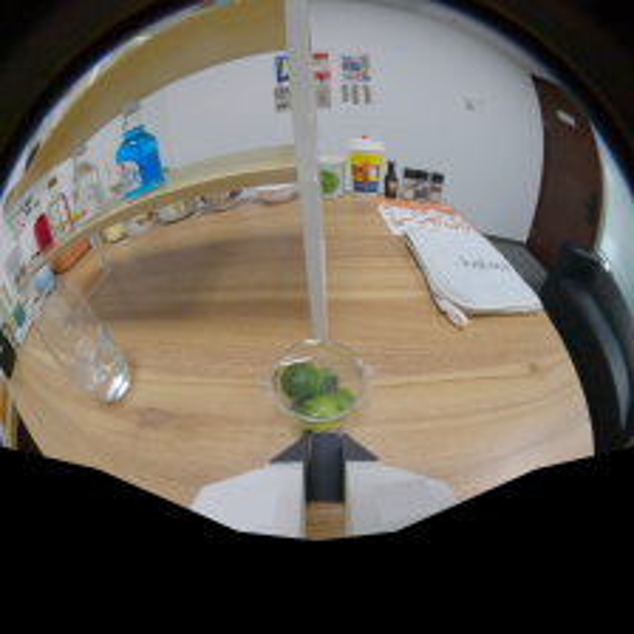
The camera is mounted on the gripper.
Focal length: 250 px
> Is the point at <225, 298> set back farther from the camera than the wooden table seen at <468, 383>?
yes
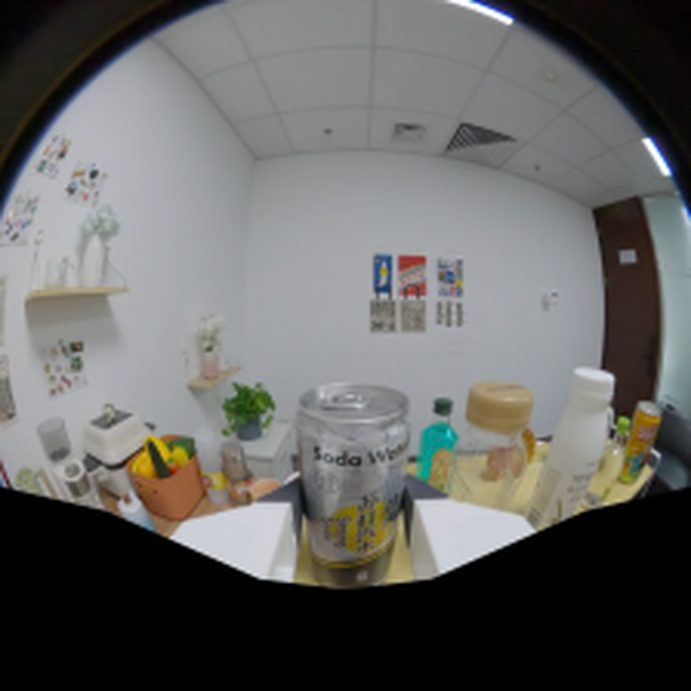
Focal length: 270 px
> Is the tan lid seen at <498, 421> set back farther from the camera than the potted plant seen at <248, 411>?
no
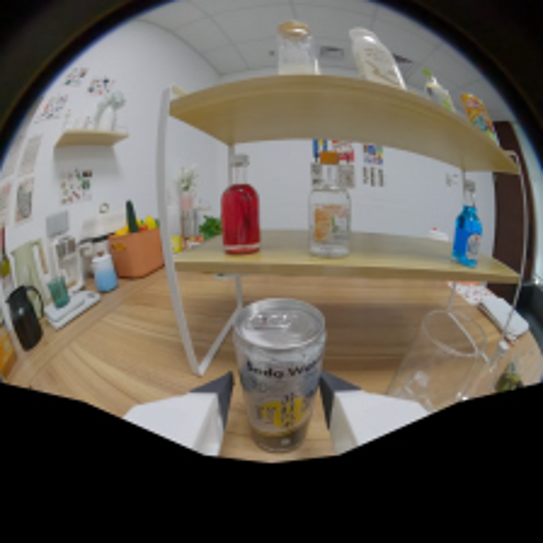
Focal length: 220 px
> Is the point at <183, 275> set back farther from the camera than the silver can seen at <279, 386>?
yes
